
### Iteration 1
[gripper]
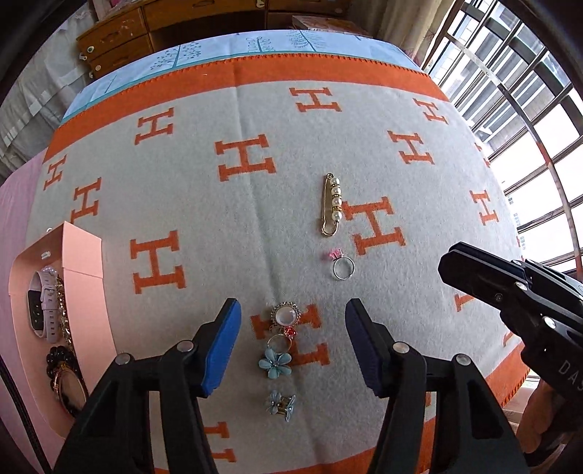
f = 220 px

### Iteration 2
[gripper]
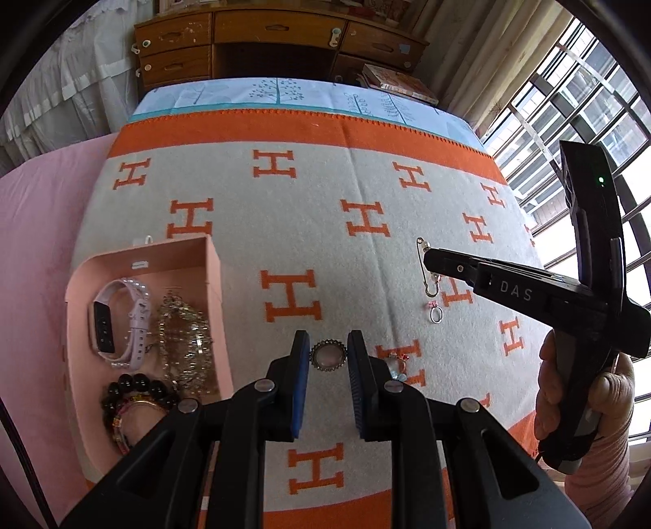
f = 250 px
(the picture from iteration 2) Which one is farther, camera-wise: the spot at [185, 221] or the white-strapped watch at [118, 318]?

The spot at [185, 221] is further.


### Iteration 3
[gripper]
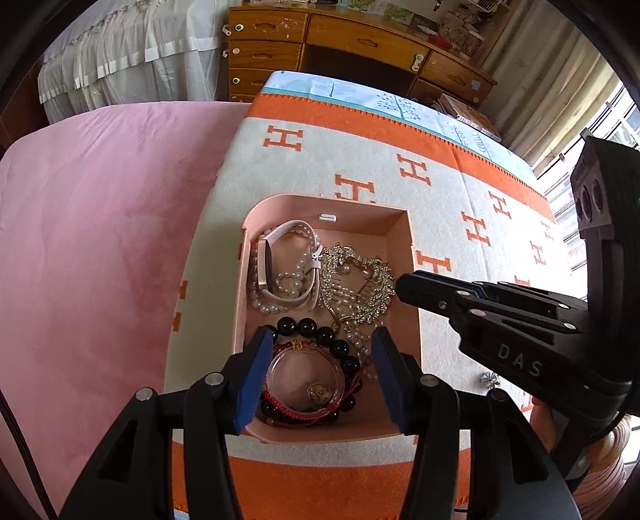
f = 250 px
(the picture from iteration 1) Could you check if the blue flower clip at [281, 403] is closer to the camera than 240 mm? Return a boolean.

true


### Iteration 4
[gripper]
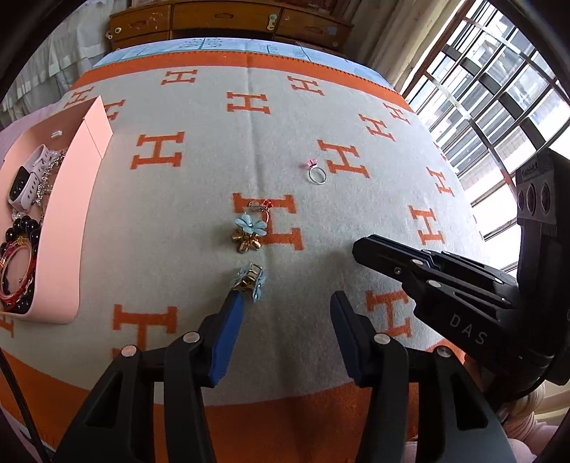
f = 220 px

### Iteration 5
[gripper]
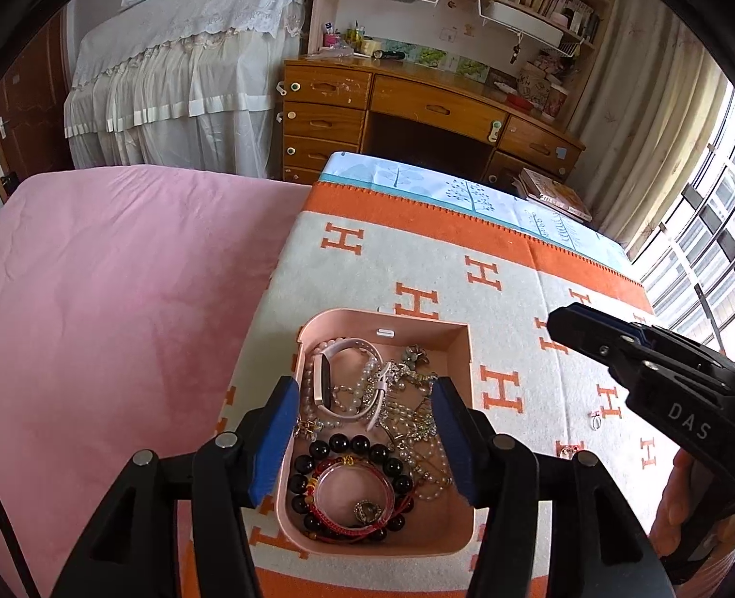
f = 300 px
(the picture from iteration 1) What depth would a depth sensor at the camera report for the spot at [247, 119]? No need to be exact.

About 185 mm from the camera.

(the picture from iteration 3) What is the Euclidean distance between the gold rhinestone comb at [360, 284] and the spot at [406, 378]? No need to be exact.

Around 139 mm.

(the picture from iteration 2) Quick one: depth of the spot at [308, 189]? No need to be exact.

Roughly 246 mm.

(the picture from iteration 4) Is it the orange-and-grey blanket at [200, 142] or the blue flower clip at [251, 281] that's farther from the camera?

The orange-and-grey blanket is further away.

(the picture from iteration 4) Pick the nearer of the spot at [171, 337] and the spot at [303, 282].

That's the spot at [171, 337].

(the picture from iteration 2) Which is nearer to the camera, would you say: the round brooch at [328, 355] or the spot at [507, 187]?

Should be the round brooch at [328, 355].

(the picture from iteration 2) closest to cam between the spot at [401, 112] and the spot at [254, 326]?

Going with the spot at [254, 326].

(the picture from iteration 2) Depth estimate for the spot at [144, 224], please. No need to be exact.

About 194 mm from the camera.

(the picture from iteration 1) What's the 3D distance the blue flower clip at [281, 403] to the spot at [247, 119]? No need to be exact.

Roughly 237 mm.

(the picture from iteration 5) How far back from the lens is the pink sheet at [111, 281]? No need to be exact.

It's 394 mm away.

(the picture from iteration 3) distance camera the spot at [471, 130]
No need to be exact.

400 mm or so.

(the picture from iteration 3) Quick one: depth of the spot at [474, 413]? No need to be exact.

Roughly 61 mm.

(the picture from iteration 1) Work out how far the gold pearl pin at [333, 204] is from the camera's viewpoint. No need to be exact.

It's roughly 165 mm from the lens.

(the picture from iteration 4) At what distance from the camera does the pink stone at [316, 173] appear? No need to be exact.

Close to 181 mm.

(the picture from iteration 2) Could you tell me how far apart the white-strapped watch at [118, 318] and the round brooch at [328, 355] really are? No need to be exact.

About 180 mm apart.

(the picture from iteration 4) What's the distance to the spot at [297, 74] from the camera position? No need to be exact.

Looks like 259 mm.

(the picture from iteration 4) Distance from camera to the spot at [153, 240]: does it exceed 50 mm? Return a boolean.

true

